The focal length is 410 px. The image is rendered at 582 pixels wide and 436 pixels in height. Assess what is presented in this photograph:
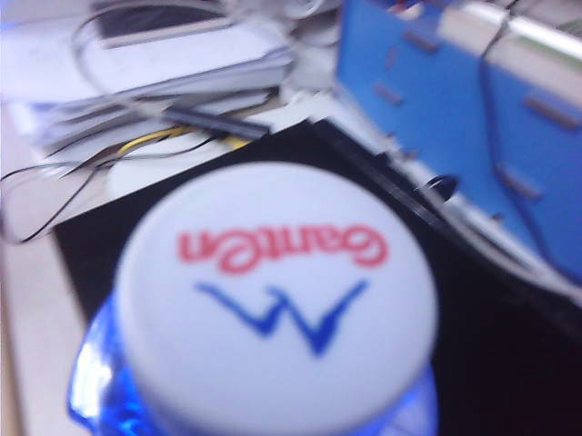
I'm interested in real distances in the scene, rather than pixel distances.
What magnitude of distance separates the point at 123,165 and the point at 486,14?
0.349 metres

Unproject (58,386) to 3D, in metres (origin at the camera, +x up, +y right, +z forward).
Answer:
(-0.128, -0.178, 0.311)

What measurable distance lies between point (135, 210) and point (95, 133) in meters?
0.242

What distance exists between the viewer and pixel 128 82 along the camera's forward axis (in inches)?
19.21

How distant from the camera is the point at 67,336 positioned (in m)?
0.340

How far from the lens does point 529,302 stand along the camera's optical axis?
0.262 metres

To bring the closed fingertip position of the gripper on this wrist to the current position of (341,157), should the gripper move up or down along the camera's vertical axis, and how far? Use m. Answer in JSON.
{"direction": "up", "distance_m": 0.090}

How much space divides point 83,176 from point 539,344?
1.532 feet

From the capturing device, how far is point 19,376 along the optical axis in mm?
315

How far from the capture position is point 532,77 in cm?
28.9

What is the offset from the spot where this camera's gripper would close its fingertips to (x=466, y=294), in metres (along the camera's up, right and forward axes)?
(-0.013, 0.118, 0.171)

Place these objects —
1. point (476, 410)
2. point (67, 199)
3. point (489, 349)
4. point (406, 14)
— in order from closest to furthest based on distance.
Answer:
point (476, 410) < point (489, 349) < point (406, 14) < point (67, 199)

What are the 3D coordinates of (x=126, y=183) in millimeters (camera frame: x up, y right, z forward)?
(31, -157, 383)

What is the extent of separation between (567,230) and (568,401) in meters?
0.126

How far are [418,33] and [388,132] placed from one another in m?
0.101

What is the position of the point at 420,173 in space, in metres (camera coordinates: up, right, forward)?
(0.042, 0.119, 0.396)

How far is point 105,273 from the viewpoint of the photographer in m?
0.281

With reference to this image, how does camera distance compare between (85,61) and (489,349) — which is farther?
(85,61)

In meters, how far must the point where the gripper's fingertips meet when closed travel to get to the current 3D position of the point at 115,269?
0.220

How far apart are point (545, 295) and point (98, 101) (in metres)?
0.469

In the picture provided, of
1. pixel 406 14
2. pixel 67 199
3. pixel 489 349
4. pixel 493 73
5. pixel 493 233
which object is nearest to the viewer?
pixel 489 349

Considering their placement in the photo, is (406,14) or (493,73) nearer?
(493,73)

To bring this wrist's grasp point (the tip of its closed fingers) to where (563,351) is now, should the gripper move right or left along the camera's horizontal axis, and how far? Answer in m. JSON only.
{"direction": "right", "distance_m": 0.163}

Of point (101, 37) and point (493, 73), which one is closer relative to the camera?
point (493, 73)

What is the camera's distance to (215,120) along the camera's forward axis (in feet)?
1.402

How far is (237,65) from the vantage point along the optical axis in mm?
527

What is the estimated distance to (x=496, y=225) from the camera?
34.5 cm
